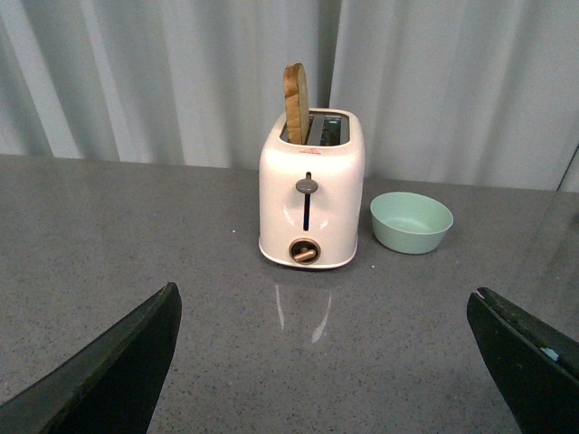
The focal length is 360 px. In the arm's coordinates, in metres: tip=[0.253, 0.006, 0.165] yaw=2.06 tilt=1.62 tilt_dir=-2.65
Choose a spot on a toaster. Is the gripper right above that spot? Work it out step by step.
Toaster: pixel (310, 181)
Going straight down, the gripper lands: below the picture
Offset right in the picture ≈ 0.018 m
Offset up in the picture ≈ 0.287 m
Picture right, in the arm's axes = (cos(yaw), sin(yaw)) = (cos(2.06), sin(2.06)) = (-0.470, 0.883)
Picture up, in the arm's axes = (-sin(yaw), cos(yaw)) = (-0.883, -0.470)
Move = offset right * picture right + offset up * picture up = 0.018 * (-0.470, 0.883) + 0.287 * (-0.883, -0.470) = (-0.262, -0.119) m
New position = tip + move = (0.253, 0.006) + (-0.262, -0.119) = (-0.009, -0.113) m
Distance to move = sqrt((-0.262)^2 + (-0.119)^2) = 0.288 m
Lined up (within 0.02 m)? 0.288 >= 0.02, so no
